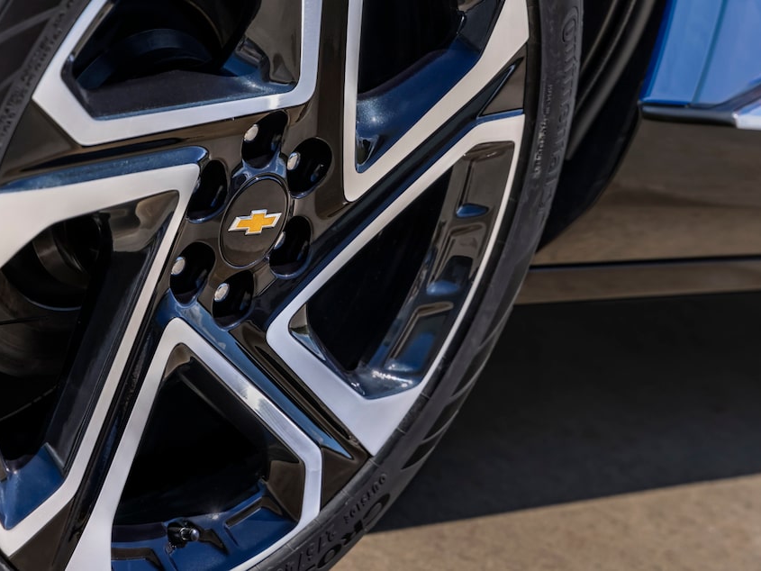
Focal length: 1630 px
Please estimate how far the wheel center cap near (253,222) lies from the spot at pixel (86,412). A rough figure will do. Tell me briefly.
About 173 millimetres apart.
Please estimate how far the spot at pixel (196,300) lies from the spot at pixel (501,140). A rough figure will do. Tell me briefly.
About 281 millimetres apart.
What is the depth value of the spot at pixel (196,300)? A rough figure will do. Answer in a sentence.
That's 1130 millimetres.
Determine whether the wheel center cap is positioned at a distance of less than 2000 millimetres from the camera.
yes
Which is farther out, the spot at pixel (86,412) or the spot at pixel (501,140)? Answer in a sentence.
The spot at pixel (501,140) lies farther out.
